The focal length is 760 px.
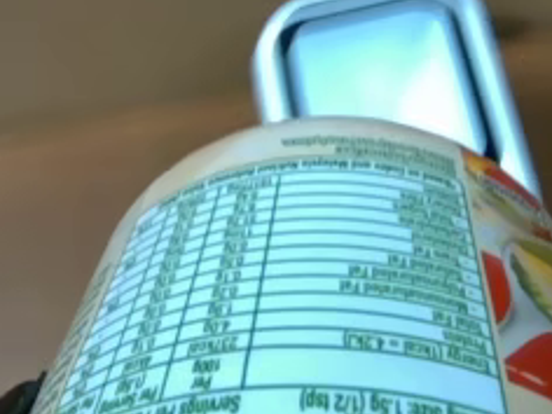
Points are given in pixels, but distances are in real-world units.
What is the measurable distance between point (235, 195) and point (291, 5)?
23.2 cm

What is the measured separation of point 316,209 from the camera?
0.260 ft

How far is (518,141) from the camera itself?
0.273 m

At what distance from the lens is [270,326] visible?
6.8 cm

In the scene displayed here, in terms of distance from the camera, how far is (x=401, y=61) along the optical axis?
28.6 centimetres

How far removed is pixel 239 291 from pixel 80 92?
0.358m

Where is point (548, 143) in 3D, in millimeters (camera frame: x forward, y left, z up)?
(346, -128, 29)

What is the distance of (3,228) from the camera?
38.9 centimetres

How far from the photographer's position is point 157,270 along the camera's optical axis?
0.266 ft

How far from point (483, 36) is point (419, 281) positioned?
0.235 metres

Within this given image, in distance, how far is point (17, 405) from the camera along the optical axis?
0.288 feet

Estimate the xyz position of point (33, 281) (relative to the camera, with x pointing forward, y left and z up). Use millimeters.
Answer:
(366, 112, -34)

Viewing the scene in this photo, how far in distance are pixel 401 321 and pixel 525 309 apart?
15 millimetres

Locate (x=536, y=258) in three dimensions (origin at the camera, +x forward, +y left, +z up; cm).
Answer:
(8.2, -2.9, -0.6)

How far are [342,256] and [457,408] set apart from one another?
0.018 m

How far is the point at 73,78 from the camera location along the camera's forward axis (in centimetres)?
40.1

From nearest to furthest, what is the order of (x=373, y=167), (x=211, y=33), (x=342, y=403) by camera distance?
(x=342, y=403) < (x=373, y=167) < (x=211, y=33)

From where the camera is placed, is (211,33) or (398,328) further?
(211,33)

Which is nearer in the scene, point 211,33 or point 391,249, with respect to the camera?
point 391,249

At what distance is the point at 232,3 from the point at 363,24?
9.5 centimetres

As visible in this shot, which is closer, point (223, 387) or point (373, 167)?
point (223, 387)

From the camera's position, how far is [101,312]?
83mm

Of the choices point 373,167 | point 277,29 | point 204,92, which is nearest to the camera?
point 373,167
